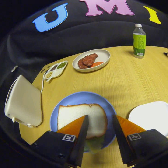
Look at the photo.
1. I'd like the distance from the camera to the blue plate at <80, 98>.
23.6 cm.
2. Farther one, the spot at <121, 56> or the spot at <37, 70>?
The spot at <37, 70>.
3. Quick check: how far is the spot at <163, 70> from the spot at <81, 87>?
35.7 cm.
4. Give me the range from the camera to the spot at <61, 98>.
28.8 cm.
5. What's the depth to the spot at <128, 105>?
17.4 cm.
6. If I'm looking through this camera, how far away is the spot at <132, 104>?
17.1 cm.
